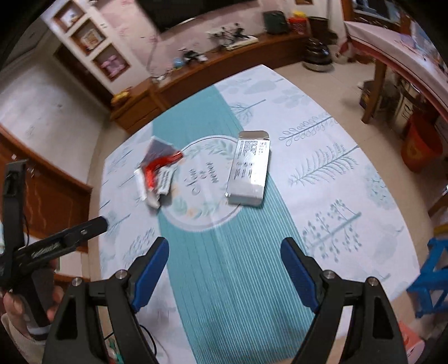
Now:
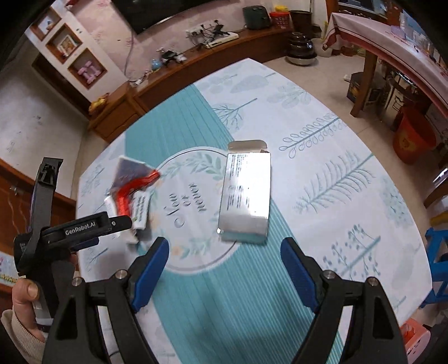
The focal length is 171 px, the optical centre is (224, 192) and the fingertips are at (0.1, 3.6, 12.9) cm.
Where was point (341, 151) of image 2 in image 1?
[330, 142]
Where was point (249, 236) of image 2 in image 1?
[249, 200]
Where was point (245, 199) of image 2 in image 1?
[248, 172]
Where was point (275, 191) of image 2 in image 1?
[272, 169]
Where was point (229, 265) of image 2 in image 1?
[232, 224]
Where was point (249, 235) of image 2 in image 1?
[249, 198]
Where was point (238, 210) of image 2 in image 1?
[242, 180]
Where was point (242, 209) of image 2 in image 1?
[245, 179]
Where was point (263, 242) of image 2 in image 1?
[260, 206]
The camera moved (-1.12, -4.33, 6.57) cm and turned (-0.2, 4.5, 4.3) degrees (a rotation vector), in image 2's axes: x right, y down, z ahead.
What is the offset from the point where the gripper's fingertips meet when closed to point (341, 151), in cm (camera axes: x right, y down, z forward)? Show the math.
Match in image 1: (330, 142)
Lens distortion: too large to triangulate
Depth ≈ 20.5 cm
Right of the camera ≈ 17.3 cm
Down from the camera ≈ -6.2 cm
Offset = (right, down, depth) − fingertips = (17.3, -6.2, 20.5) − (0.1, 3.6, 12.9) = (17.2, -9.8, 7.6) cm
Would the fingertips close on that exact spot? no
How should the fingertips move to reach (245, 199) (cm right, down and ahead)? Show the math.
Match in image 1: (248, 172)
Lens distortion: small
With the camera's turn undone = (248, 172) rotated by (0.2, -4.5, -4.3) degrees = (233, 170)
Disparity in y = 170 − 199 = -29 px
Pixels from centre = 170 − 192 = -22 px
Depth = (focal length × move down − pixels from centre × move ahead) ÷ disparity = (171 × (-4.33) − (-22) × 6.57) ÷ (-29) = (-740.43 − (-144.54)) ÷ (-29) = -595.89 ÷ (-29) = 20.5 cm
Right of the camera = (x − centre x) × depth ÷ focal length = (245 − 224) × 20.5 ÷ 171 = 2.5 cm
Down from the camera = (y − centre y) × depth ÷ focal length = (199 − 192) × 20.5 ÷ 171 = 0.8 cm
Offset = (right, down, depth) − fingertips = (2.5, 0.8, 20.5) − (0.1, 3.6, 12.9) = (2.4, -2.8, 7.6) cm
Would the fingertips close on that exact spot? no
